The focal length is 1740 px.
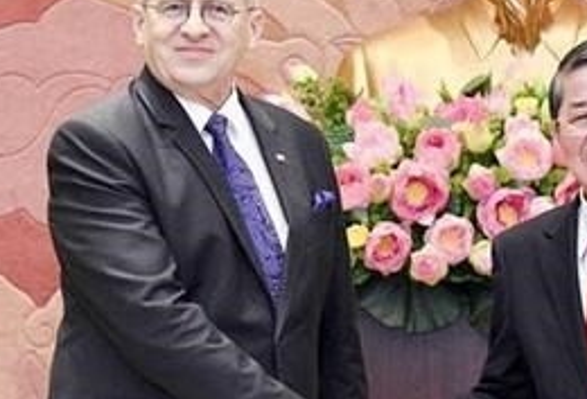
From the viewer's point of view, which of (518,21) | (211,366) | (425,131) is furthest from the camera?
(518,21)

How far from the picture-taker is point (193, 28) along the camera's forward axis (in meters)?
2.41

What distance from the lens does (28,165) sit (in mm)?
4271

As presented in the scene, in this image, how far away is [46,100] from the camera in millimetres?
4272

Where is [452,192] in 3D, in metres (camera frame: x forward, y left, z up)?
(2.96, -0.27, 0.01)

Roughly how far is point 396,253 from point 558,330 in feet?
1.81

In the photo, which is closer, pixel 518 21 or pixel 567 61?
pixel 567 61

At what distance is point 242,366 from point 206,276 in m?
0.15

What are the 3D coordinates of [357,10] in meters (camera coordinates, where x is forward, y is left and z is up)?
(4.25, -0.16, 0.46)

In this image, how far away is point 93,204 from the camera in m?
2.37

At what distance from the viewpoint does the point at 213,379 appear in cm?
226

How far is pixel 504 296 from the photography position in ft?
8.33

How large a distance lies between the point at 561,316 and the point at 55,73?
7.03 feet

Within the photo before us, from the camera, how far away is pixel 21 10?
4.29 meters

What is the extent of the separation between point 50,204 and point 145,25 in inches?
11.2

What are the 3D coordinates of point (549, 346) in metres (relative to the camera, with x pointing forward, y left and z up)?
(2.42, -0.36, -0.21)

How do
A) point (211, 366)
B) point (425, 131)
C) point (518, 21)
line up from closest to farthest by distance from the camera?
point (211, 366), point (425, 131), point (518, 21)

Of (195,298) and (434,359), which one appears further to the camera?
(434,359)

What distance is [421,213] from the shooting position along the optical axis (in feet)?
9.56

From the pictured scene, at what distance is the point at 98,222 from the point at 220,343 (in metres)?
0.24

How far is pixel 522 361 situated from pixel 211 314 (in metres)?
0.51

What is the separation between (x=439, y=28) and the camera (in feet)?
12.8

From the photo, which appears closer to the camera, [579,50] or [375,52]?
[579,50]
